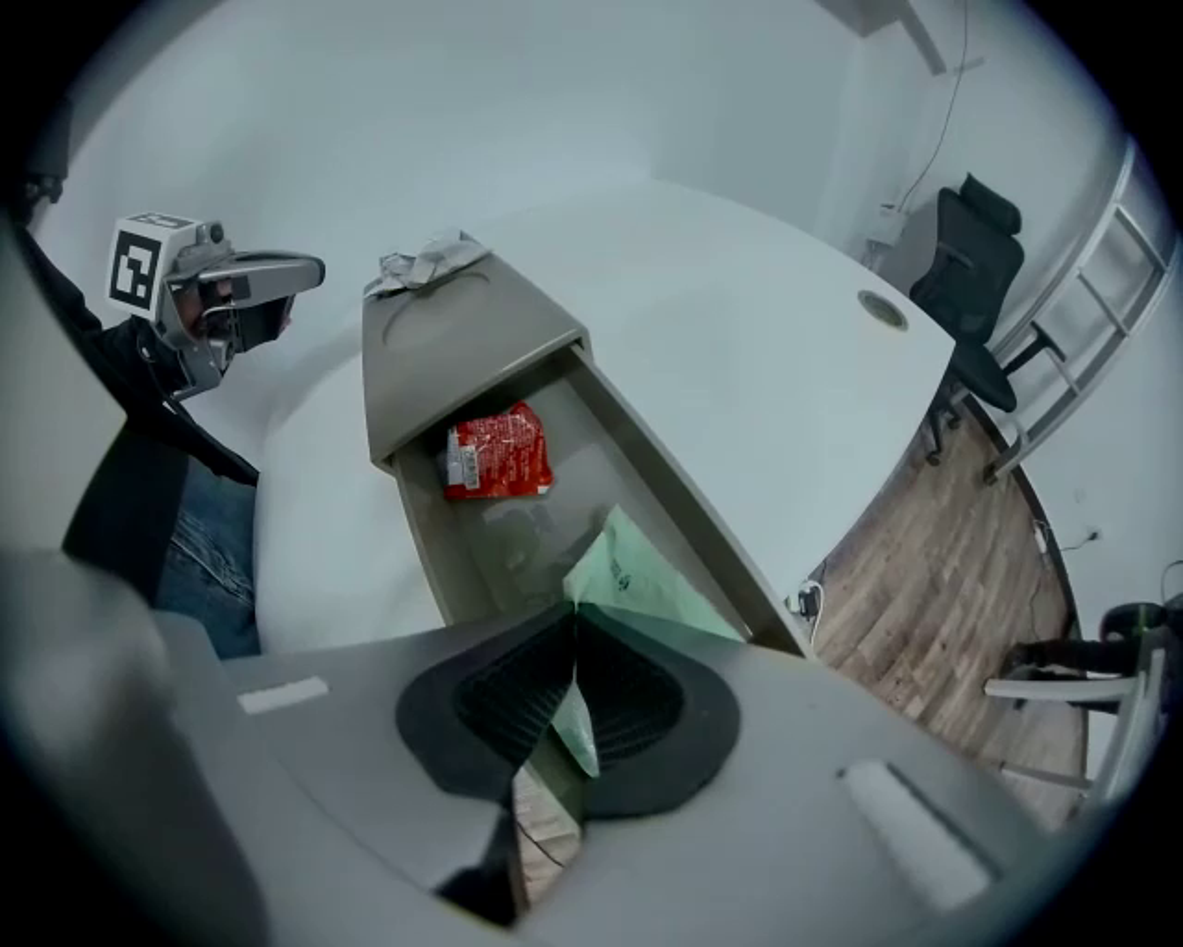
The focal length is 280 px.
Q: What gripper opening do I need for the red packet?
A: 5.7 cm
